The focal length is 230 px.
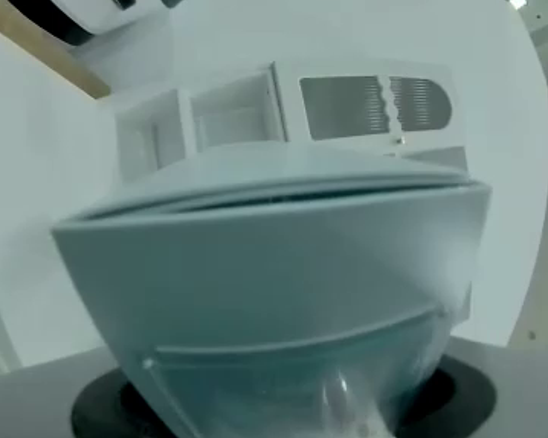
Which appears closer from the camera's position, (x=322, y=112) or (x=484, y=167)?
(x=322, y=112)

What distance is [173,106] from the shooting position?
62.9 centimetres

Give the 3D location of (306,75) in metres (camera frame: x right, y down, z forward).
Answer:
(0.083, -0.387, 0.554)

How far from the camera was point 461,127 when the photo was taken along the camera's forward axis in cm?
63.0

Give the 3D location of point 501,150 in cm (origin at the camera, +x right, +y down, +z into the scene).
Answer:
(126.5, -37.7, 91.8)

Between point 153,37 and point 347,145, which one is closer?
point 347,145

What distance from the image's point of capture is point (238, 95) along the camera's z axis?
26.05 inches

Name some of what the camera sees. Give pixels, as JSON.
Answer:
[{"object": "shelf", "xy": [260, 115]}]

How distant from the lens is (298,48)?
0.795m

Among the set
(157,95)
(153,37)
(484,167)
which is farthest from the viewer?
(484,167)

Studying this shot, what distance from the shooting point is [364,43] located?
32.30 inches

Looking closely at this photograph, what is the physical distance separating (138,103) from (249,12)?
64.1 centimetres

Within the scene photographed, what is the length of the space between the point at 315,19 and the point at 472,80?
3.042 feet

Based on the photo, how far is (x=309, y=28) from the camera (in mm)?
792

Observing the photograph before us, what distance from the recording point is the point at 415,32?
0.839m

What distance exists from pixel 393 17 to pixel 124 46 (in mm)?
1232

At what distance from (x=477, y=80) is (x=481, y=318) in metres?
1.325

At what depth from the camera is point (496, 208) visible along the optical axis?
89.6 cm
